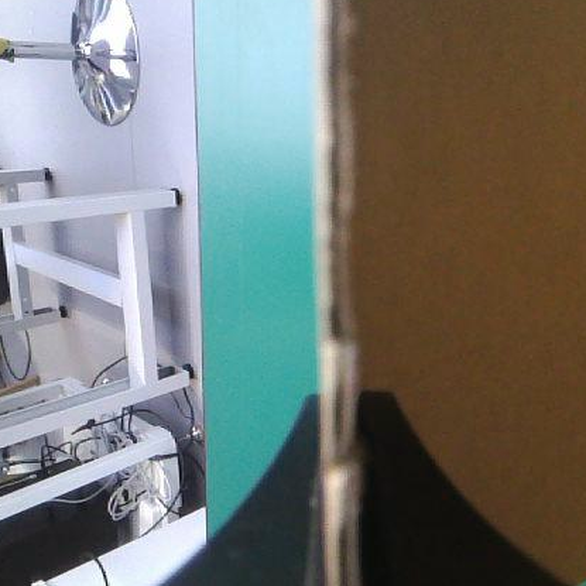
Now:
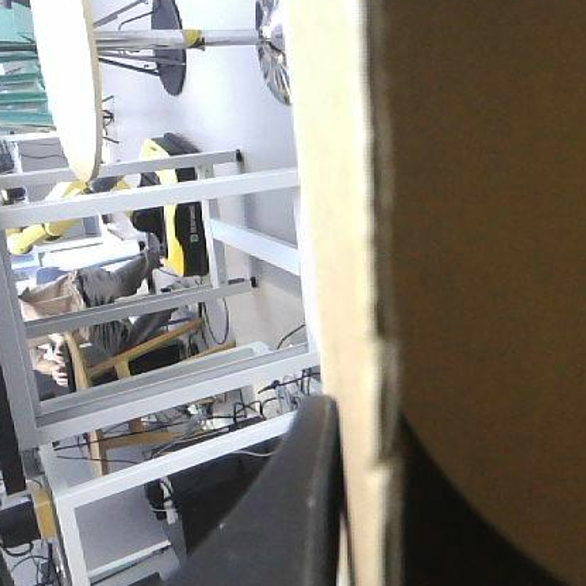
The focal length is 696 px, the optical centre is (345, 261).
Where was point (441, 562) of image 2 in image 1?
on the gripper
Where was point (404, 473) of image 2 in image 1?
on the gripper
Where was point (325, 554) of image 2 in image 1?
on the gripper
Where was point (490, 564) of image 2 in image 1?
on the gripper
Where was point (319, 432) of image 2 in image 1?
on the gripper
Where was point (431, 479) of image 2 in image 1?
on the gripper
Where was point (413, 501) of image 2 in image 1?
on the gripper
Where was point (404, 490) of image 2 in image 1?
on the gripper
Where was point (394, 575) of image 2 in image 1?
on the gripper
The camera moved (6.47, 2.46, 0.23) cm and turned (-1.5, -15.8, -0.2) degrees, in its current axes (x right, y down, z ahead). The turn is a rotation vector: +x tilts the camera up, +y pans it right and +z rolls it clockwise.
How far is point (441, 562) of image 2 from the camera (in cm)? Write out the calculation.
In image 1: it moves with the camera, so can't triangulate
Estimated depth ≈ 7.0 cm
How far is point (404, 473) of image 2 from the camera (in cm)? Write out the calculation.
In image 1: it moves with the camera, so can't triangulate
Estimated depth ≈ 8.8 cm
